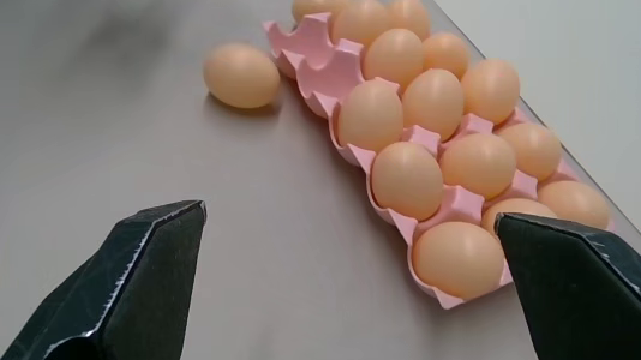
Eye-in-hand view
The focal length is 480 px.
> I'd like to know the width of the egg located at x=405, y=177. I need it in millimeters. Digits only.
39
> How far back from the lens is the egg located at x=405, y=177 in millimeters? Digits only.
249
